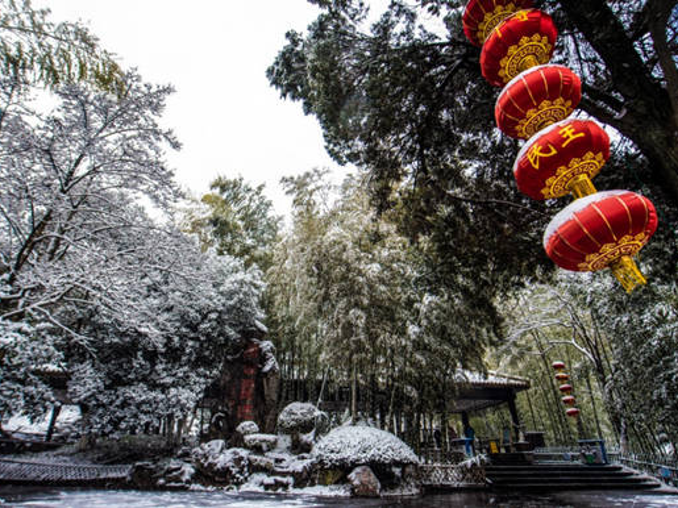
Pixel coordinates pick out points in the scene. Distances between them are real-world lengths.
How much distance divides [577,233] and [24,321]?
22.0 ft

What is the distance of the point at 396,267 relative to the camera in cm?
873

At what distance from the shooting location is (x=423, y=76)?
483cm

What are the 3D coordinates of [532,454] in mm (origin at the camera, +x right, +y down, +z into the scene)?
(5666, 5898, 10303)

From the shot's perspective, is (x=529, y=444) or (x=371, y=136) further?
(x=529, y=444)

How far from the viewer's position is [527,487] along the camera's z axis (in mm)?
8243

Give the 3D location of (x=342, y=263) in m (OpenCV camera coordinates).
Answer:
(0.08, 0.24, 8.35)

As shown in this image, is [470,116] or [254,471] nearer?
[470,116]

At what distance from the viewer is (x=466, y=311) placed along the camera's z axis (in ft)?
23.7

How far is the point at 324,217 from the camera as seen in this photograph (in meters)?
8.97

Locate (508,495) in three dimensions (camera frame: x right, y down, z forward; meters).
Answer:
(3.36, 4.80, 6.95)

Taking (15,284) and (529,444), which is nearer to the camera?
(15,284)

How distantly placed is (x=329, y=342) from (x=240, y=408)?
318 centimetres

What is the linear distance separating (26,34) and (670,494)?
13.1m

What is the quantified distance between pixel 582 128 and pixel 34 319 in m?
8.24

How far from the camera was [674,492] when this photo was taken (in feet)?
25.1

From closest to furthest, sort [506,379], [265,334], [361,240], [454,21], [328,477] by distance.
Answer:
[454,21], [328,477], [361,240], [265,334], [506,379]

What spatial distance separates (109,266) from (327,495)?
5.73 m

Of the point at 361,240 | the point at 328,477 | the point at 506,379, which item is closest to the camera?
the point at 328,477

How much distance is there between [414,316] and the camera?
345 inches

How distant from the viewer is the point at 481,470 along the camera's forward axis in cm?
849

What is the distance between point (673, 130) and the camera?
3.06 m

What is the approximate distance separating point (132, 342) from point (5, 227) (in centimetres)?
405
